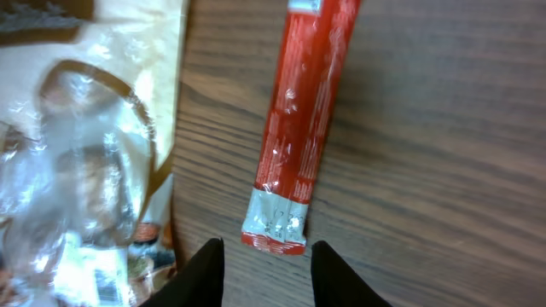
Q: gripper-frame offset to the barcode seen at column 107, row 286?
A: left: 0.088 meters, then down: 0.057 meters, then forward: 0.032 meters
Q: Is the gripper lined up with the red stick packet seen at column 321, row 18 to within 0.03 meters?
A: nope
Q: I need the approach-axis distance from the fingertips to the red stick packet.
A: about 0.058 meters
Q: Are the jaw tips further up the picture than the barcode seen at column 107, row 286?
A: yep
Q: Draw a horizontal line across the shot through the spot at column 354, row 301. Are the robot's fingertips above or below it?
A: above
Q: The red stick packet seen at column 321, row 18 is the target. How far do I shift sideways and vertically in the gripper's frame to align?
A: right: 0.021 meters, then up: 0.074 meters
